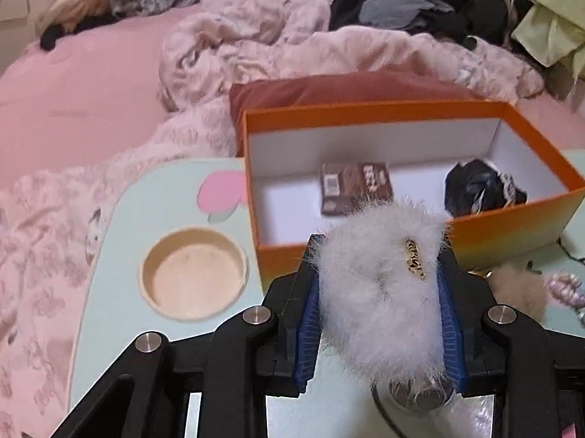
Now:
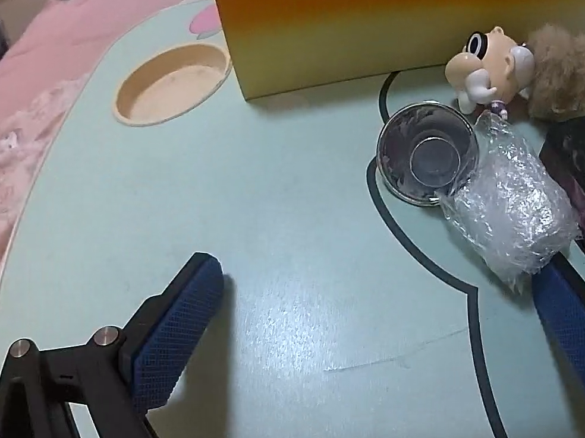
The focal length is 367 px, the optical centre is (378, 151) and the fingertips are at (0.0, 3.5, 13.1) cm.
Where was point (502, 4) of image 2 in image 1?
[478, 245]
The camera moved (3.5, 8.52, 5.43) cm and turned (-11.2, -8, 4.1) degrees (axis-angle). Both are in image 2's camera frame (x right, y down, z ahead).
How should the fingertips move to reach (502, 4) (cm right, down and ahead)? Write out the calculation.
Same point in image 1: (478, 245)
Lens distortion: too large to triangulate
Estimated depth ≈ 16.7 cm
Right of the camera ≈ 6.3 cm
Down from the camera ≈ -7.4 cm
From the fingertips = (right, down, depth) - fingertips = (6.3, -7.4, 16.7) - (0.0, 3.5, 13.1) = (6.3, -10.9, 3.6) cm
Between the fingers? no
